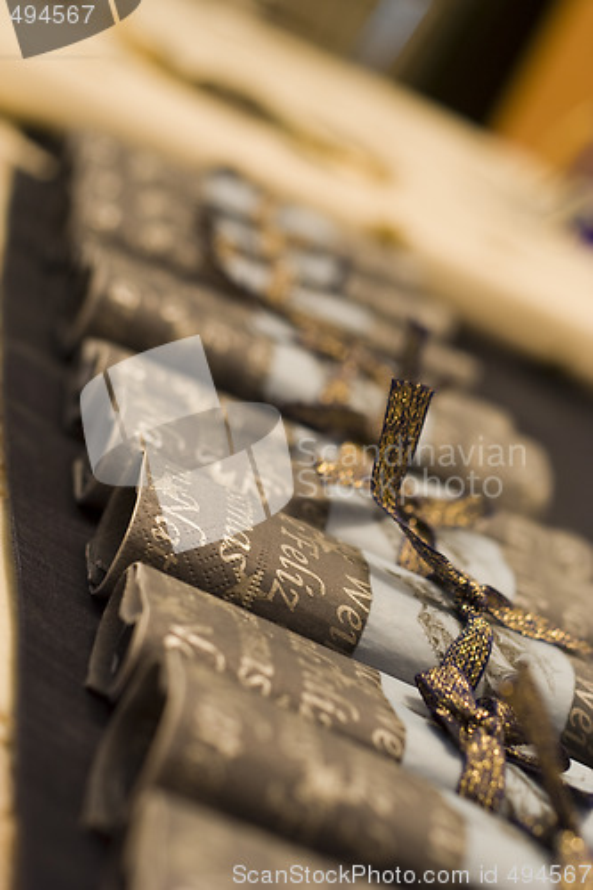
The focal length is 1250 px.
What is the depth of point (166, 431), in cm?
32.1
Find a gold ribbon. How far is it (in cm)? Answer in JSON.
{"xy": [438, 566], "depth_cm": 30.1}
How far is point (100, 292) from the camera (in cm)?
37.0
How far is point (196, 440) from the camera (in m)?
0.33
